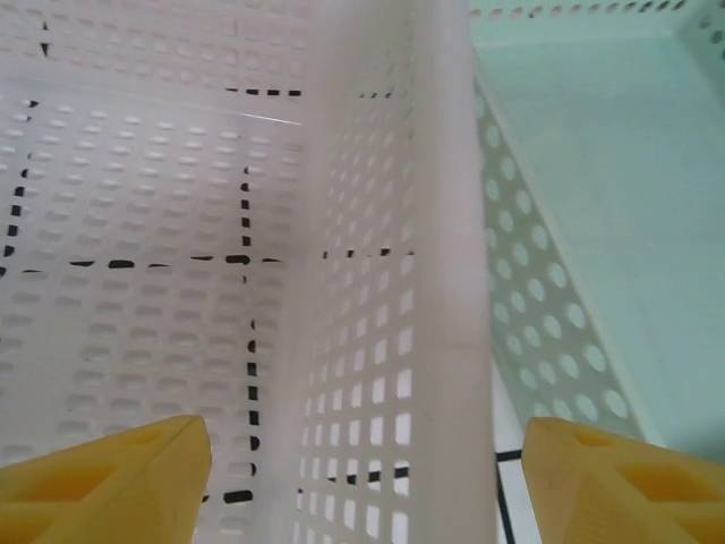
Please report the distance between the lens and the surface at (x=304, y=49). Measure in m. The camera is 0.208 m from the surface at (x=304, y=49).
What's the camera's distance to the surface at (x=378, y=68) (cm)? 17.3 cm from the camera.
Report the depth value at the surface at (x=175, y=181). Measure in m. 0.213 m or so.
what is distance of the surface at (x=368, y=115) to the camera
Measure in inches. Somewhere near 7.0 in.
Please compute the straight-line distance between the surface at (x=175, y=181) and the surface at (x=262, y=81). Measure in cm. That's roughly 6.6 cm.
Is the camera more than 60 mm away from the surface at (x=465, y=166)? yep
